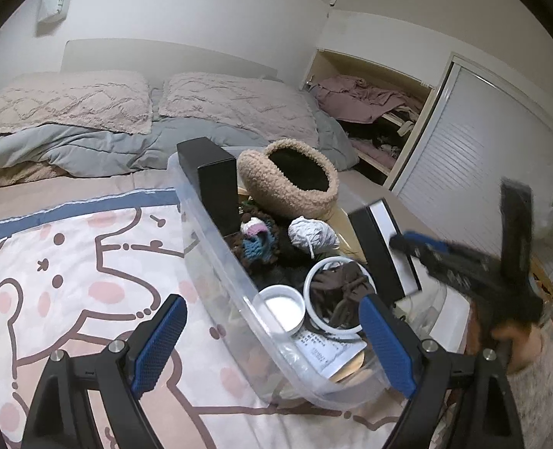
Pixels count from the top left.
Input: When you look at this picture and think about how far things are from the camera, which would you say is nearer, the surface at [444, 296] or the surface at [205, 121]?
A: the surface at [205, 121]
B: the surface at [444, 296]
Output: B
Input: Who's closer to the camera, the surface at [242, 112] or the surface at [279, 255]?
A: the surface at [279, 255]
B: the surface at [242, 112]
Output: A
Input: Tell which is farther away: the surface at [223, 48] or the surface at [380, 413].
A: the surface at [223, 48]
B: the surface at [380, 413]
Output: A
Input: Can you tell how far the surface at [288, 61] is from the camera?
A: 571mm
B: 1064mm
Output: B
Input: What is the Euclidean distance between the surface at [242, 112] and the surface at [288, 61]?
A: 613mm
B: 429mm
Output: A
